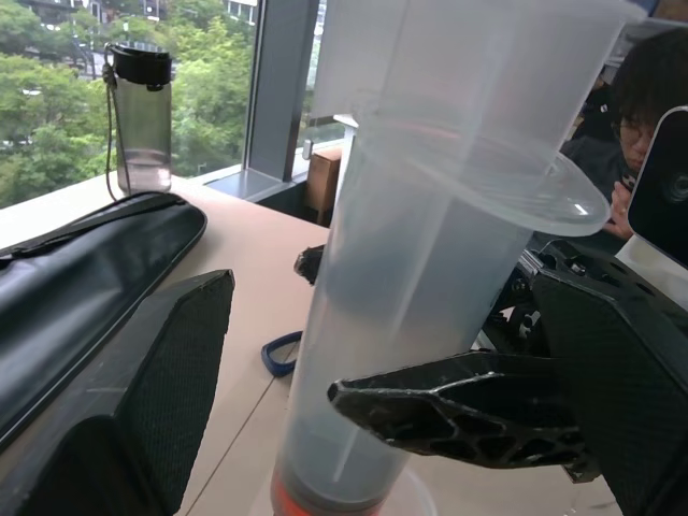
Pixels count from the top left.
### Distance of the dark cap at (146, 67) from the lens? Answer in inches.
19.5 inches.

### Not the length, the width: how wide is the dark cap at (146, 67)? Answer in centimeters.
Looks like 4.3 centimeters.

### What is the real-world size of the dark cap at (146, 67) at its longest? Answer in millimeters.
63 millimeters end to end.

